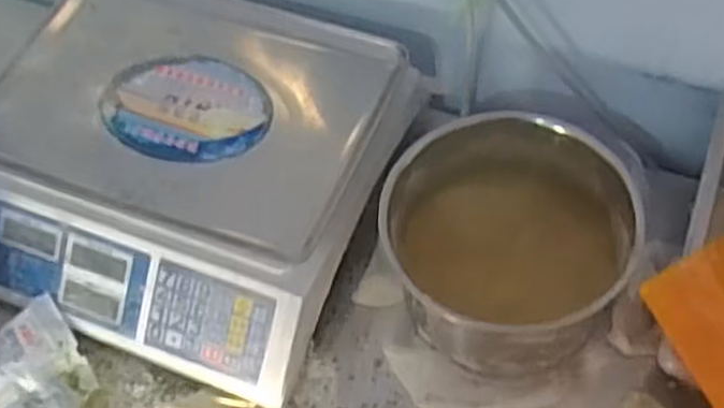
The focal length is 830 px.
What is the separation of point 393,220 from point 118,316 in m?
0.25

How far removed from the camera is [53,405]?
2.244ft

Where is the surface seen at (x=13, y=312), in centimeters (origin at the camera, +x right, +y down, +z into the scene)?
(-29.6, 9.4, 72.0)

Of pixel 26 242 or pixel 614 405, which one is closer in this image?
pixel 614 405

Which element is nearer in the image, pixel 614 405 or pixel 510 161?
pixel 614 405

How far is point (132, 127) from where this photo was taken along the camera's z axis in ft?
2.33

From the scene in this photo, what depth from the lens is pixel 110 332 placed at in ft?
2.31

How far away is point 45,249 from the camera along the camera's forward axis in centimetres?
72.2

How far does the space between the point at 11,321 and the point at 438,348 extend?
1.188 ft

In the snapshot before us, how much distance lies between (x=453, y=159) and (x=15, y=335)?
0.40m

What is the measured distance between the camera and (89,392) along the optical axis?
69.3 centimetres

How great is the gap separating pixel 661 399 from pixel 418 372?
0.645 ft

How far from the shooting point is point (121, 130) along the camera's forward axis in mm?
708

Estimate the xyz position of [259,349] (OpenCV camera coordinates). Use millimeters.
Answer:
(-83, 120, 681)

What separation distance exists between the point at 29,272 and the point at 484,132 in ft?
1.33

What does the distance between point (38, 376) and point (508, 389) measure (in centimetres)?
38.6

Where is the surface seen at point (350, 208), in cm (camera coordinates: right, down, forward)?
(-0.9, 0.5, 70.2)

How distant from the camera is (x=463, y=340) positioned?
2.220ft

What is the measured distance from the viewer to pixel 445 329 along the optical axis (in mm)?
678

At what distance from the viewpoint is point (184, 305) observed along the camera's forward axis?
70.2cm
